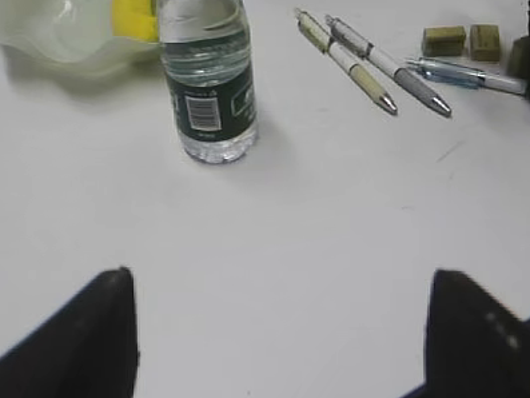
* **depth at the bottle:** 387mm
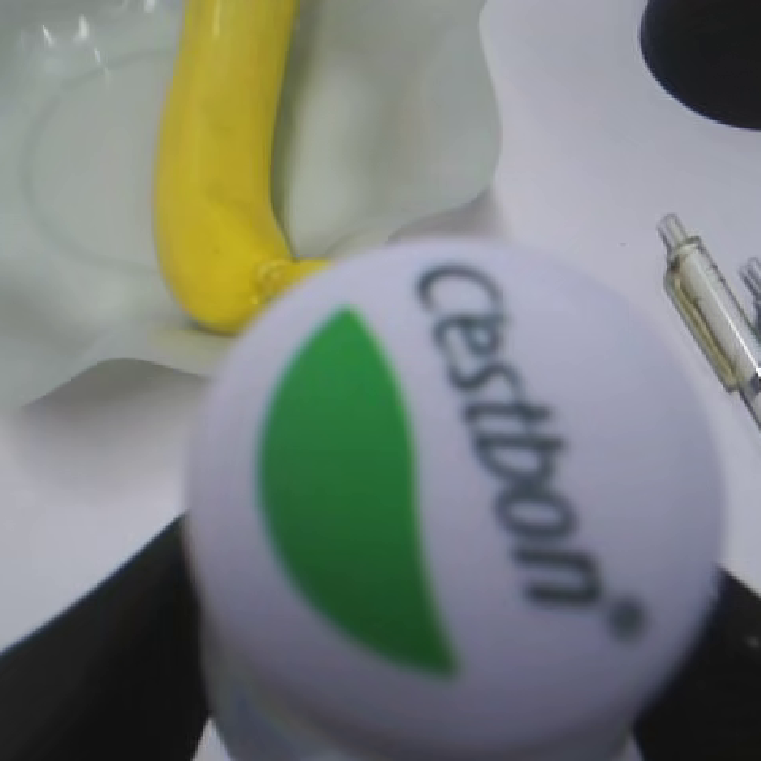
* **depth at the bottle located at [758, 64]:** 253mm
